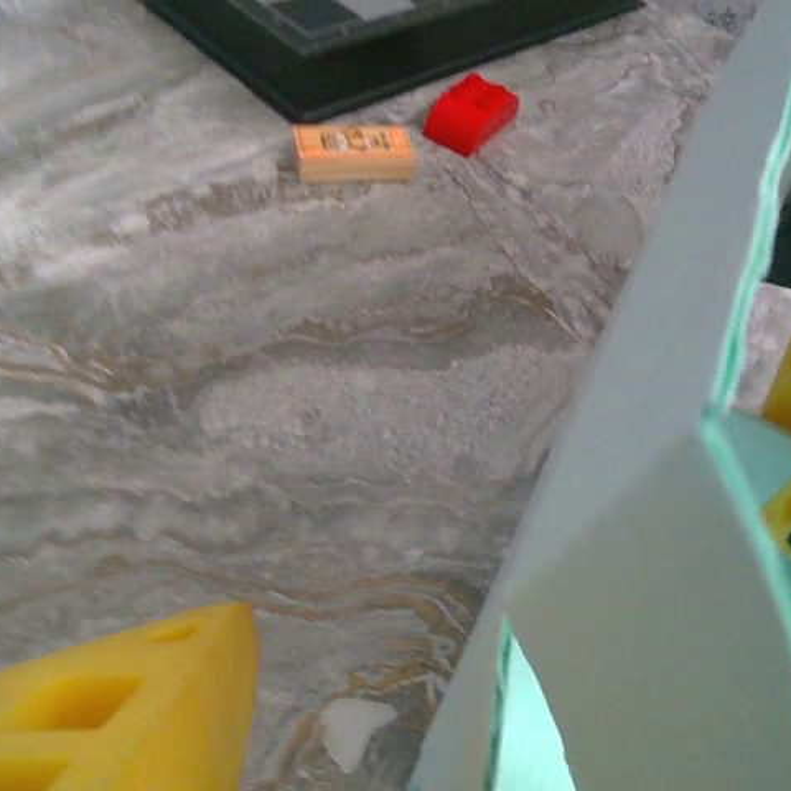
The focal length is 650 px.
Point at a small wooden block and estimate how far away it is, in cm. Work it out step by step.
Position in the image: (332, 152)
Edge pixels: (297, 153), (414, 153)
Size in pixels = 414 - 297 = 117 px
True size ≈ 6.0 cm
Depth = focal length · true size / size in pixels = 650 · 6.0 / 117 = 33.3 cm
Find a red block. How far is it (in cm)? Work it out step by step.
Position in the image: (467, 116)
Edge pixels: (446, 91), (492, 137)
Size in pixels = √((492 - 446)² + (137 - 91)²) = 65 px
True size ≈ 3.6 cm
Depth = focal length · true size / size in pixels = 650 · 3.6 / 65 = 36.0 cm
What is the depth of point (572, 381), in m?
0.280
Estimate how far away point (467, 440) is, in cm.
25.4
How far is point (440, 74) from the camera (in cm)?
40.7
